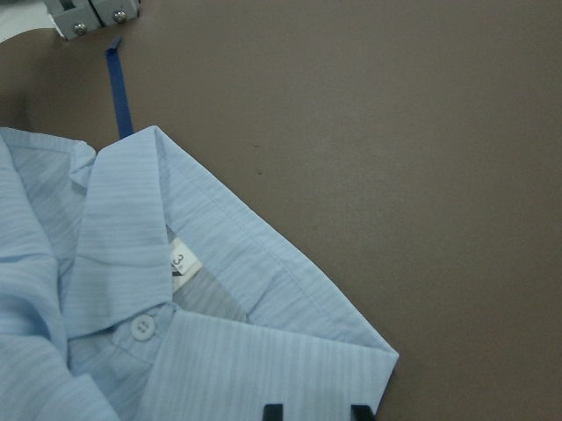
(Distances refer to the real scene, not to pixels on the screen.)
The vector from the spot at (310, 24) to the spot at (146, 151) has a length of 16.2 cm.
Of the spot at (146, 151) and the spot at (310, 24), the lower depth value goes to the spot at (146, 151).
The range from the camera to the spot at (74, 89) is 30.6 cm.
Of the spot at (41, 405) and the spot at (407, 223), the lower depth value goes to the spot at (41, 405).
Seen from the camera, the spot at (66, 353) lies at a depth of 20.1 cm.
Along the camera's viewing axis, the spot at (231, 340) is 19.5 cm out.
